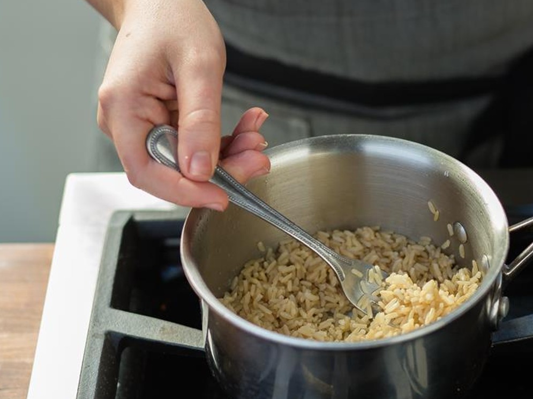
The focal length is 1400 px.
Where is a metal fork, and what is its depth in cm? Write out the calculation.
Position in the image: (248, 201)
Endpoints: (149, 133), (375, 292)
Apparent size = √((375 − 149)² + (292 − 133)²) = 276 px
True size ≈ 14.6 cm
Distance = focal length × true size / apparent size = 1400 × 14.6 / 276 = 74.1 cm
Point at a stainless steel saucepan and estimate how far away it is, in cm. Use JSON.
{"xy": [377, 365], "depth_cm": 64.0}
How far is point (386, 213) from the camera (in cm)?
78.5
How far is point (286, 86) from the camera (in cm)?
96.7
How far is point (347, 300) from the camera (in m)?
0.76
